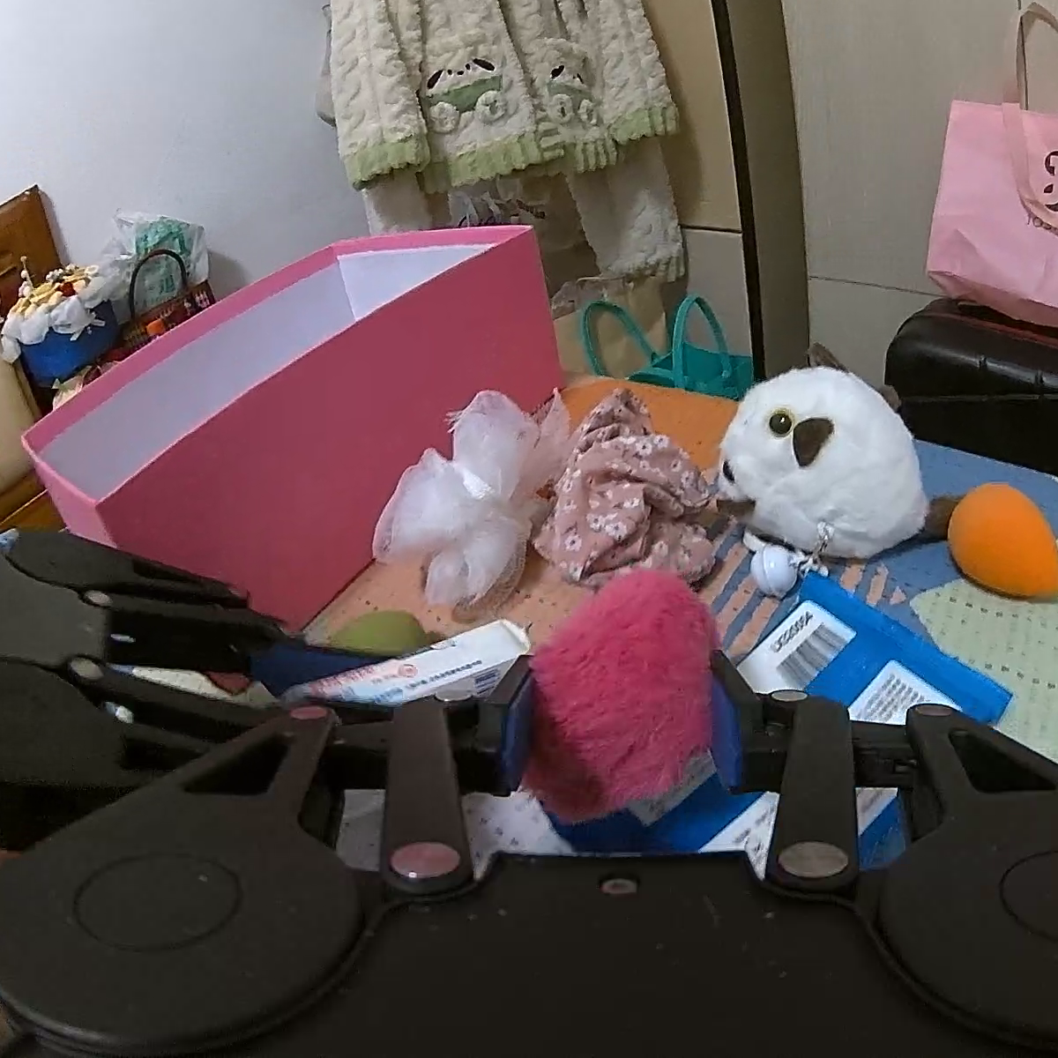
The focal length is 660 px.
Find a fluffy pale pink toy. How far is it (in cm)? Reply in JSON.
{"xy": [625, 669], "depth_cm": 12.6}
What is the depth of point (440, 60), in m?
0.74
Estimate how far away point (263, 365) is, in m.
0.42
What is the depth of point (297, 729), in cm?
8.2
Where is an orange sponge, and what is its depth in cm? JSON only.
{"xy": [1002, 538], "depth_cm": 21.9}
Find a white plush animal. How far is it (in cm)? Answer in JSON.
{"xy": [815, 455], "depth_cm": 23.1}
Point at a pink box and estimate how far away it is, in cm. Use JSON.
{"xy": [248, 447], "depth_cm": 23.2}
